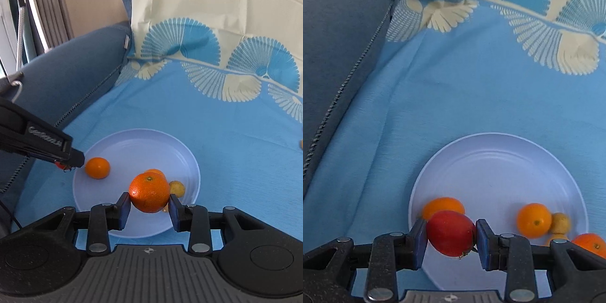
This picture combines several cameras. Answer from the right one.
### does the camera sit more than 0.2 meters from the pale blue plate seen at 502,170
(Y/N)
Y

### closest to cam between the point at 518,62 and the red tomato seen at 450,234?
It's the red tomato seen at 450,234.

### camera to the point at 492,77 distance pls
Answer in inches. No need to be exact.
Somewhere near 14 inches.

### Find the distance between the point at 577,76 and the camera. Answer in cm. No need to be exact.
I'd estimate 40 centimeters.

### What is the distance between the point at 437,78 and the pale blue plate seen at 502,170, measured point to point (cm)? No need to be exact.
I'd say 16 centimeters.

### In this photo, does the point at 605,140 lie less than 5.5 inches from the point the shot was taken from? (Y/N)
N

